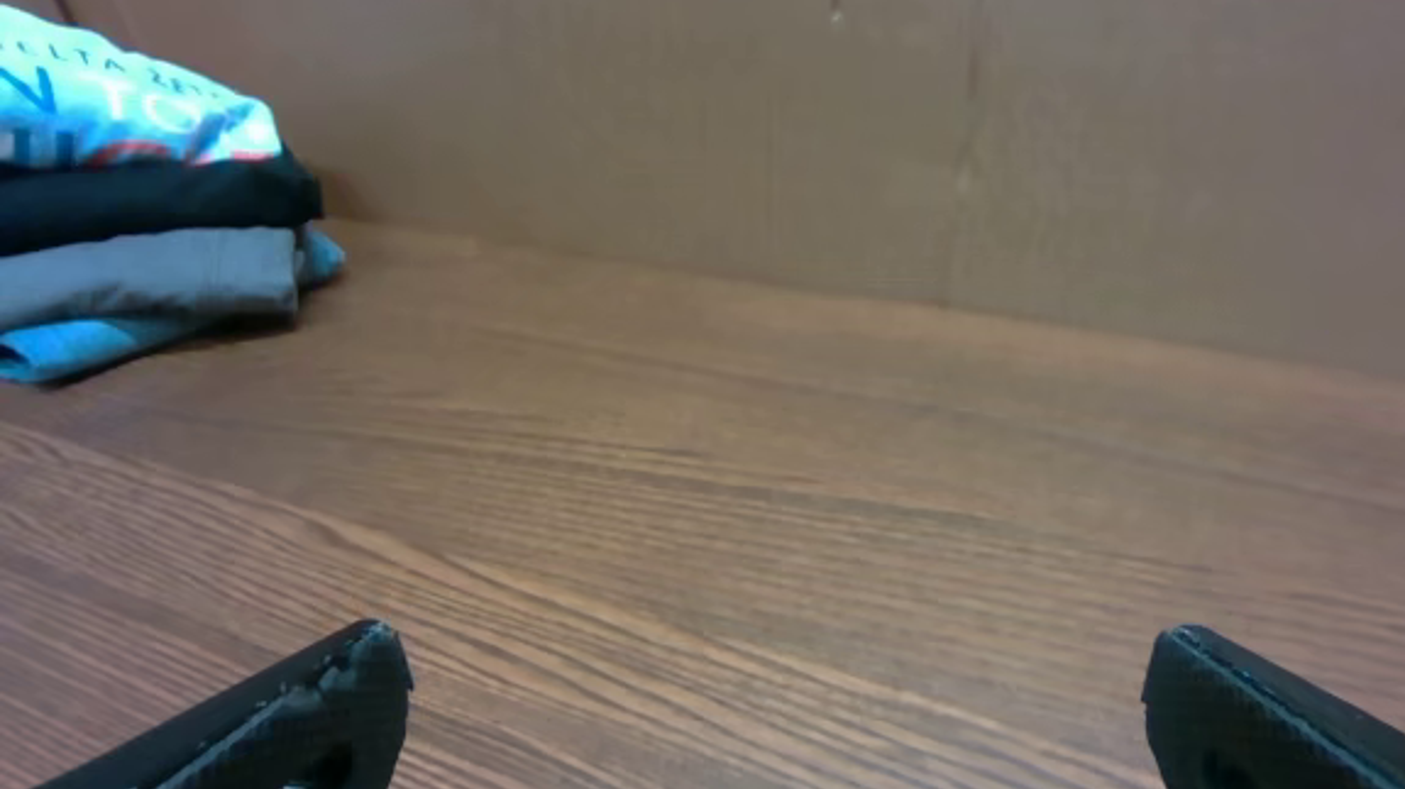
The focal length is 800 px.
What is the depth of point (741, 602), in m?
0.350
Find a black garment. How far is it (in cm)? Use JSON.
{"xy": [74, 206], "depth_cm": 52.6}
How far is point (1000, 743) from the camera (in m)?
0.288
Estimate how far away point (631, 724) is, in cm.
29.4
